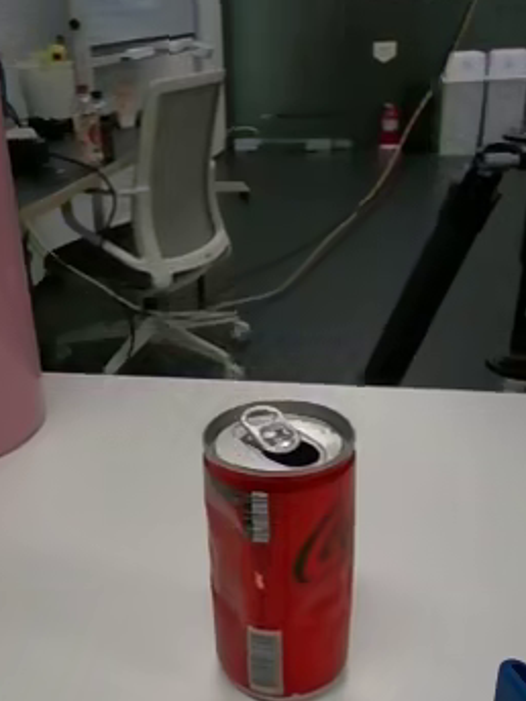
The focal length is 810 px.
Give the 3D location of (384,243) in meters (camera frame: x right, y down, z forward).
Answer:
(0.613, -0.532, 4.285)

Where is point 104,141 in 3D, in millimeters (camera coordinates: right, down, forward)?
(-440, -572, 2285)

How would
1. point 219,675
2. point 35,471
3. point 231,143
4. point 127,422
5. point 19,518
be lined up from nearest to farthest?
point 219,675 < point 19,518 < point 35,471 < point 127,422 < point 231,143

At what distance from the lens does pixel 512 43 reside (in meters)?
6.512

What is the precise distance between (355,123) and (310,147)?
41.9 cm

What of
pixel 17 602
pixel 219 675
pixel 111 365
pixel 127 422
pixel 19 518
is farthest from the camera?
pixel 111 365

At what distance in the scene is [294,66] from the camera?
6.999 m

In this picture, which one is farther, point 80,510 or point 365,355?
point 365,355

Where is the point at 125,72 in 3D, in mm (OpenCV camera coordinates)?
(-637, -1263, 3828)

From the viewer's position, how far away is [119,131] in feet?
9.124

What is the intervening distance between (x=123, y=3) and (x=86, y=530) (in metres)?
3.784

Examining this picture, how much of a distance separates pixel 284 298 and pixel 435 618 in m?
3.177

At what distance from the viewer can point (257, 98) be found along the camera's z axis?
7.154 metres

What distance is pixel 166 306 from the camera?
10.608ft

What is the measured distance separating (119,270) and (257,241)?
6.391ft

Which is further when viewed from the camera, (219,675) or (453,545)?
(453,545)

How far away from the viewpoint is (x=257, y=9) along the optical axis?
6.947m

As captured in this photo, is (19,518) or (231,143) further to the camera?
(231,143)

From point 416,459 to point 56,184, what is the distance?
1.728 m

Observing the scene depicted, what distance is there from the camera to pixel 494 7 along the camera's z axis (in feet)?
21.312

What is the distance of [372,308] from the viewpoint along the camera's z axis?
3.347 m

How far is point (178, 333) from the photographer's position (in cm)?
274.7

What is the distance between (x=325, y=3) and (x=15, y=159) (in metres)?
5.265
